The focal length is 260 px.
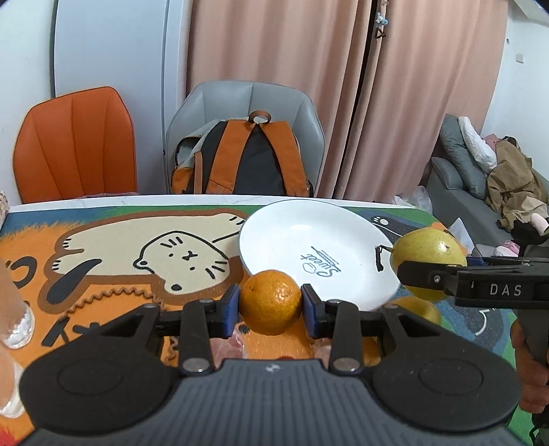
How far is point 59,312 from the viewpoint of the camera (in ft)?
0.679

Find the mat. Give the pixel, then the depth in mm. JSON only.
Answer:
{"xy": [112, 275], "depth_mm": 271}

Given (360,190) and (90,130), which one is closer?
(90,130)

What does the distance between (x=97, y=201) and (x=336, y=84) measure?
4.589 ft

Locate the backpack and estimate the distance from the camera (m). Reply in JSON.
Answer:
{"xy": [247, 158], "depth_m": 0.665}

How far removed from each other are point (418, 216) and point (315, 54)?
3.892ft

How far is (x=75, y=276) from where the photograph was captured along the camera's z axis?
9.98 inches

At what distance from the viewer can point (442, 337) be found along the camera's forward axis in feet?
0.206

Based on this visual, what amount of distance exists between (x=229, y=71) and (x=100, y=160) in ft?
2.807

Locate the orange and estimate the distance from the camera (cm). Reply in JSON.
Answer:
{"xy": [271, 301], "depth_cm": 12.2}

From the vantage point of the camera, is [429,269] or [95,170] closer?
[429,269]

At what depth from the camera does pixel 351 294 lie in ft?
0.978

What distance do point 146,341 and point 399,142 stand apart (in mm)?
1945

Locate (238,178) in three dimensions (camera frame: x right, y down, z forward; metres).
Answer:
(-0.091, -0.113, 0.642)

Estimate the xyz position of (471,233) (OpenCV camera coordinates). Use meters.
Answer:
(1.365, 0.067, 1.393)

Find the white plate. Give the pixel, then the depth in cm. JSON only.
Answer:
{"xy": [281, 237], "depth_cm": 35.7}

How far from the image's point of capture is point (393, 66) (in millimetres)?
1269

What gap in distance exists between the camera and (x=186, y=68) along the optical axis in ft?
3.671

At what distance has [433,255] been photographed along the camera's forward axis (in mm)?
176

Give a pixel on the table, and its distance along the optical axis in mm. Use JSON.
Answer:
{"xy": [102, 201], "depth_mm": 391}

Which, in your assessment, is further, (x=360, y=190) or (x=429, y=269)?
(x=360, y=190)

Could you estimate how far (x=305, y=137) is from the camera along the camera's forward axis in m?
0.743
